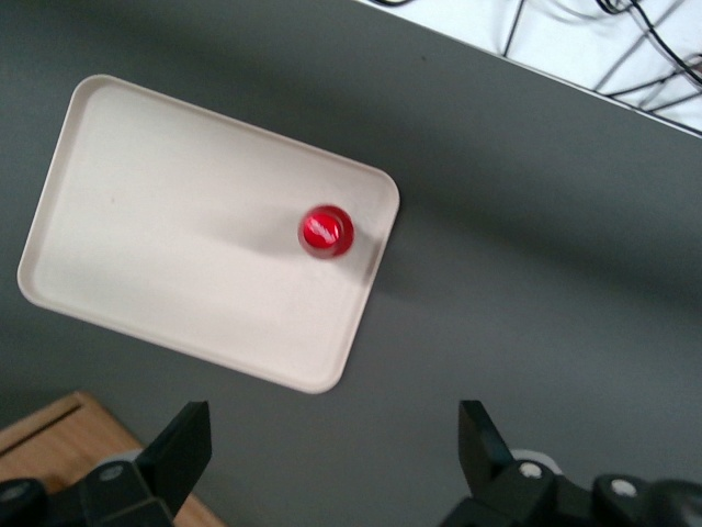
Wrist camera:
In the real world, how wide is the coke bottle?
[1] 5.1 centimeters
[2] 10.0 centimeters
[3] 2.6 centimeters
[4] 1.3 centimeters
1
I'm wondering how far the tray at (166, 220) is from the coke bottle at (326, 231).
[1] 74.3 centimeters
[2] 41.1 centimeters
[3] 22.7 centimeters
[4] 12.5 centimeters
3
